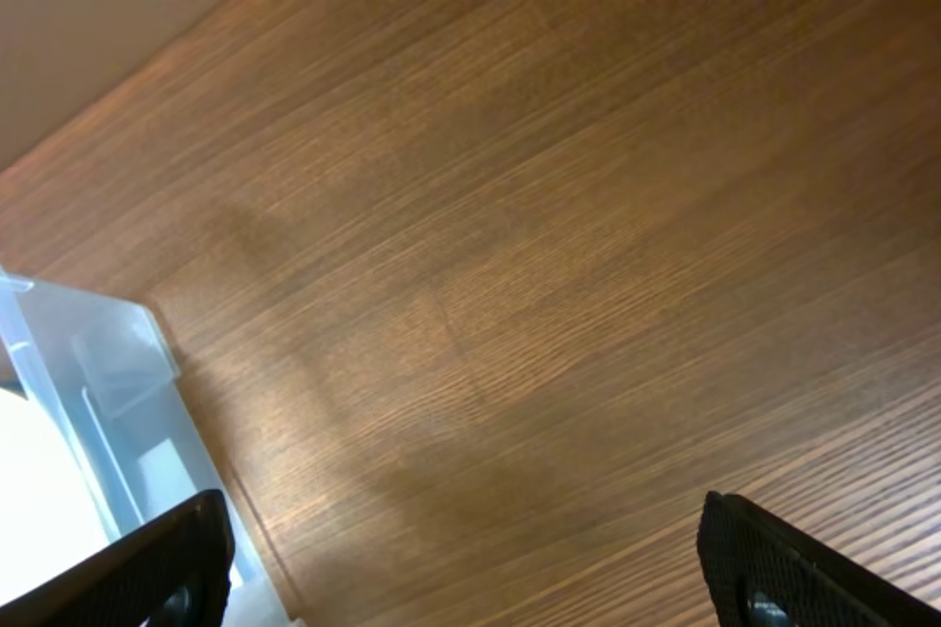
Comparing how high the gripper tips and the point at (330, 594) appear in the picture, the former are higher.
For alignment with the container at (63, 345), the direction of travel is left.
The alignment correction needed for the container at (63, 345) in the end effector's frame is 250 mm to the left and 86 mm down.
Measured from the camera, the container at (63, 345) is 335 mm away.
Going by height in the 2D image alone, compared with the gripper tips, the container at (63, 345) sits higher.
